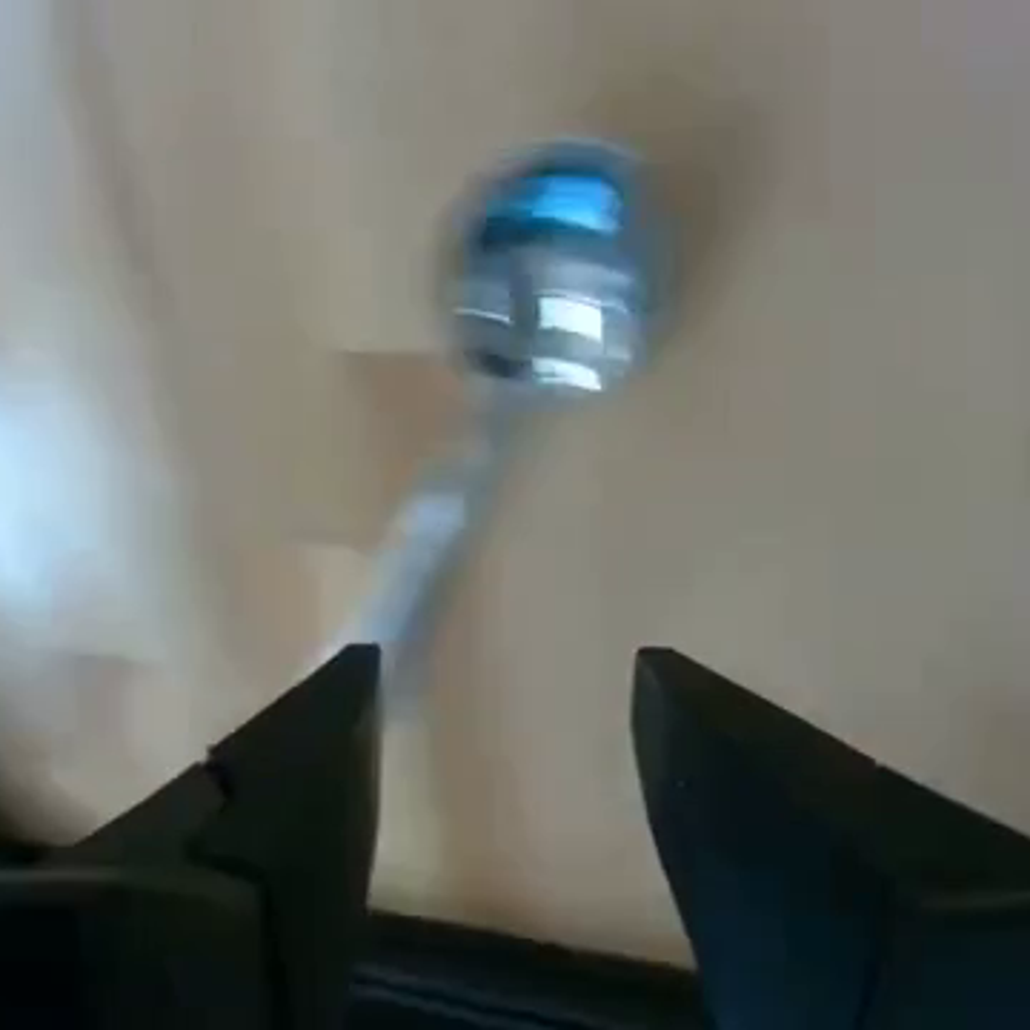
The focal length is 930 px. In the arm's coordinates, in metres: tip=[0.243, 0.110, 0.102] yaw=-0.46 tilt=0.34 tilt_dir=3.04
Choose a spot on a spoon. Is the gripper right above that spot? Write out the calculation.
Spoon: at (522, 316)
Spot straight below the gripper: (621, 424)
Offset right in the picture ≈ -0.019 m
Offset up in the picture ≈ 0.024 m
Picture right, in the arm's axes = (cos(yaw), sin(yaw)) = (cos(-0.46), sin(-0.46)) = (0.896, -0.444)
Picture up, in the arm's axes = (-sin(yaw), cos(yaw)) = (0.444, 0.896)
Move = offset right × picture right + offset up × picture up = -0.019 × (0.896, -0.444) + 0.024 × (0.444, 0.896) = (-0.006, 0.030) m
Target = tip + move = (0.243, 0.110) + (-0.006, 0.030) = (0.237, 0.140) m
Distance to move = √((-0.006)² + 0.030²) = 0.031 m
Lined up (within 0.02 m)? 0.031 ≥ 0.02, so no
